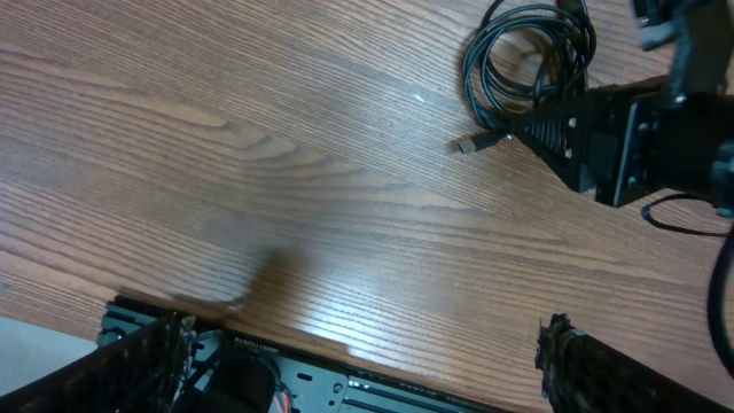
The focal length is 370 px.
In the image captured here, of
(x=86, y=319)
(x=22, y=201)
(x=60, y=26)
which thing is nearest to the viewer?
(x=60, y=26)

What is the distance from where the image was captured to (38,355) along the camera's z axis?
388mm

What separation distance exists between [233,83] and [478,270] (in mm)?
305

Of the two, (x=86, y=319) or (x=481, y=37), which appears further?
(x=86, y=319)

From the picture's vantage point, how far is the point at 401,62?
34.8 cm

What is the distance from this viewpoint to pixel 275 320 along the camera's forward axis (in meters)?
0.39

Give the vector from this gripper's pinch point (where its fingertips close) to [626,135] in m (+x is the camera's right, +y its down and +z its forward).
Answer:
(0.146, -0.074, 0.112)

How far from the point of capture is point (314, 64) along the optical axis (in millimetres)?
345

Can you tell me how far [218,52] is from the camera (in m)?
0.34

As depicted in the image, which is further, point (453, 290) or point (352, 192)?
point (453, 290)

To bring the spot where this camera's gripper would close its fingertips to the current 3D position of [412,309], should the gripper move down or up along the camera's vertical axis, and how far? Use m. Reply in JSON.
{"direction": "down", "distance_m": 0.074}

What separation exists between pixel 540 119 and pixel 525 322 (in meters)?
0.23

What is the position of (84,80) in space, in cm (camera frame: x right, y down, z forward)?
(-26.1, -11.6, 33.9)

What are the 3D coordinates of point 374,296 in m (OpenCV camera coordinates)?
(0.007, 0.094, 0.391)

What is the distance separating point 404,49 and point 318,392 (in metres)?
0.35

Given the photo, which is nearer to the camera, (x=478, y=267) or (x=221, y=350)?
(x=221, y=350)

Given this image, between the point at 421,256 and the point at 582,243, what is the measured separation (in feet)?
0.56

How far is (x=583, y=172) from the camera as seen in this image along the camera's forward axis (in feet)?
0.79

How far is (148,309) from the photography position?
1.223ft

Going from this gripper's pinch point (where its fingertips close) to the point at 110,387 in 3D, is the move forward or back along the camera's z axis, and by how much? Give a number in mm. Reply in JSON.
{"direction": "back", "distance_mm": 25}

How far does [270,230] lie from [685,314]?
0.46 m

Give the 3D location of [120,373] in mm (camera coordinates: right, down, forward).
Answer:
(-49, 33, 73)

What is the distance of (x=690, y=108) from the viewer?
0.20m

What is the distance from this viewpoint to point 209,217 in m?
0.37

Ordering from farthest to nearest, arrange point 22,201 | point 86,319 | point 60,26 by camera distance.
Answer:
1. point 86,319
2. point 22,201
3. point 60,26

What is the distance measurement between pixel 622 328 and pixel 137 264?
522 millimetres

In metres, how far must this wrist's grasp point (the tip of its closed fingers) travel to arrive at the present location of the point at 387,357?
0.34
